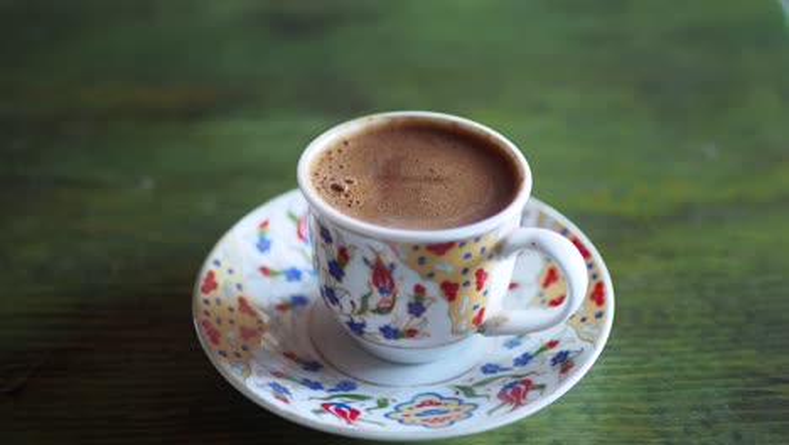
> Test: the coffee cup at column 425, row 233 width greater than 0.1 meters? Return a boolean.
False
> Please check if the cup handle's width goes beyond 0.01 meters. Return a boolean.
True
> In the real world, how long is the saucer? Answer in meters.
About 0.111 meters.
> What's the physical length of the cup rim at column 410, row 233? Answer in meters.
around 0.061 meters
